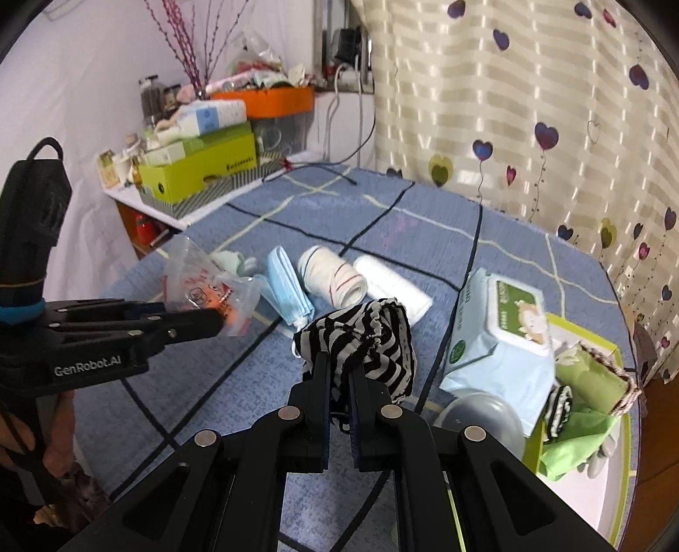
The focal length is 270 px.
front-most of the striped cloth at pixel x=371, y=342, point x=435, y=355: the striped cloth at pixel x=371, y=342
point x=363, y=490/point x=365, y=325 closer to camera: point x=365, y=325
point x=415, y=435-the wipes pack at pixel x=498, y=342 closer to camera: point x=415, y=435
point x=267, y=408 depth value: 204 mm
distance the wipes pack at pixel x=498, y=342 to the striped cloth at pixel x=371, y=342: 124 mm
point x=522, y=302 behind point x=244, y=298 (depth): 47 mm
